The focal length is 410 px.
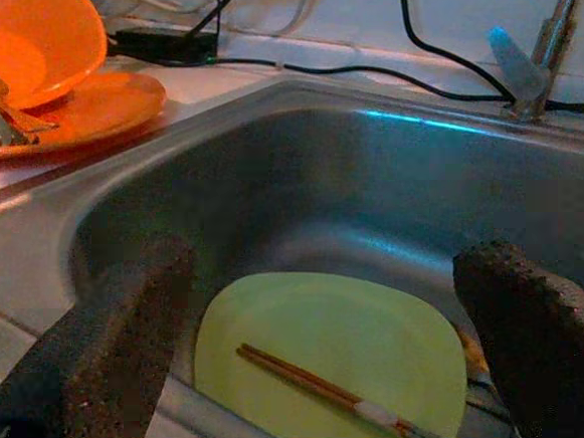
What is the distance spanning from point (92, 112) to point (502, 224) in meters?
0.390

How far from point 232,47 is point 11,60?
0.887ft

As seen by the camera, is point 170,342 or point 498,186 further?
point 498,186

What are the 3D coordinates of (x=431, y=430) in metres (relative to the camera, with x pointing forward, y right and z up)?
(0.287, 0.101, -0.153)

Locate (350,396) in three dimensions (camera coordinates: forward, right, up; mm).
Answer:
(308, 45, -136)

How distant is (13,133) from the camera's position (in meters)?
0.269

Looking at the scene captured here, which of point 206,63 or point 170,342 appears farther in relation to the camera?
point 206,63

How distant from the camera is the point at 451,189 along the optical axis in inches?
16.15

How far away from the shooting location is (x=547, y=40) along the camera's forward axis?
0.361 meters

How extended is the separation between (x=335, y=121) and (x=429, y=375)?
0.258m

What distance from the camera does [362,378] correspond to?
12.55 inches

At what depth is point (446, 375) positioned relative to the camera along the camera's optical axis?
325 mm

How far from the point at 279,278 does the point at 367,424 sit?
0.165m

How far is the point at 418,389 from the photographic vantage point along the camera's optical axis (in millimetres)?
313

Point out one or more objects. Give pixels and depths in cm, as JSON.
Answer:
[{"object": "pale green plate", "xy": [331, 359], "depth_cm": 33.3}]

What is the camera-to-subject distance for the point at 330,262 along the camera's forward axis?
0.456m

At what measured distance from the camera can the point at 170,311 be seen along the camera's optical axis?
83mm

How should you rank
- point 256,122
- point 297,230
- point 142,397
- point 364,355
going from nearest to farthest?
point 142,397
point 364,355
point 256,122
point 297,230
